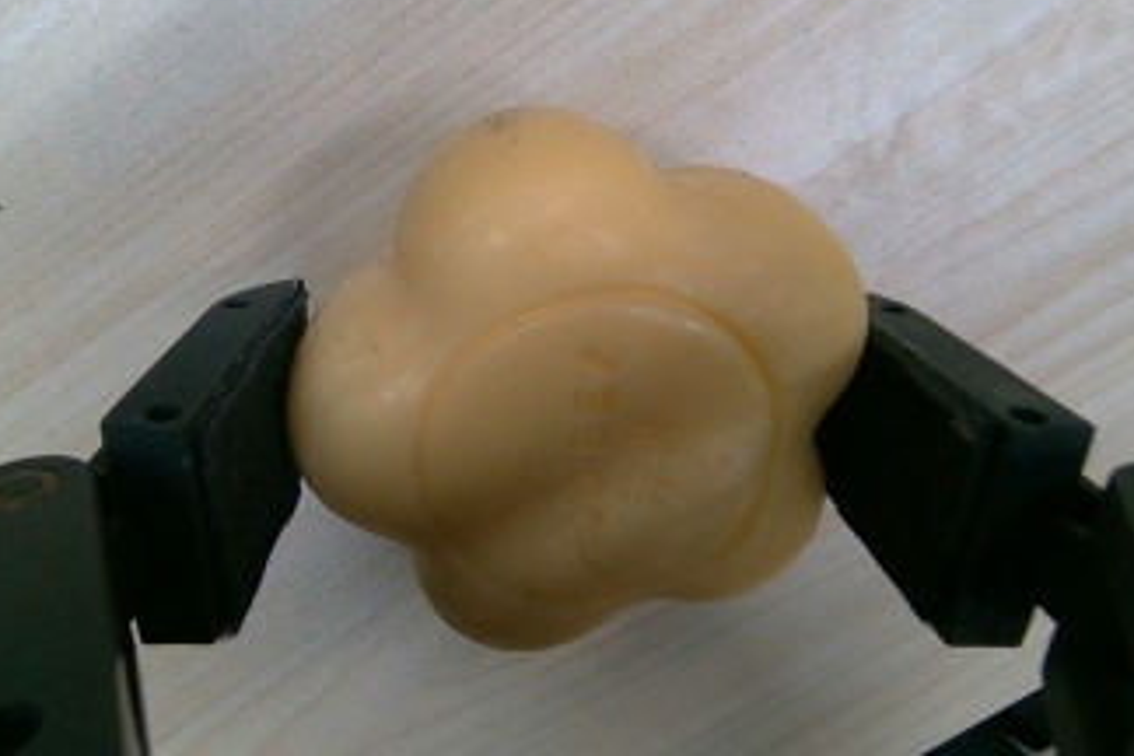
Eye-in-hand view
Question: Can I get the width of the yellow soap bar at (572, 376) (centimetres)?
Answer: 6.1 centimetres.

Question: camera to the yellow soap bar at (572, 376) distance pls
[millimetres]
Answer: 75 millimetres.

